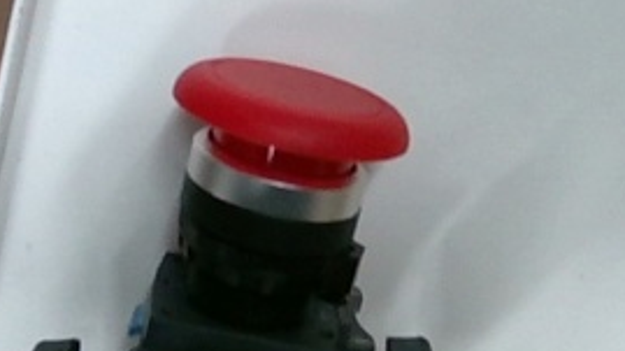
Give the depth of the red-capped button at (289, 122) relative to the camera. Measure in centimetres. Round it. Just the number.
14

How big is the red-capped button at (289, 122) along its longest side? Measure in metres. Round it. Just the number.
0.04

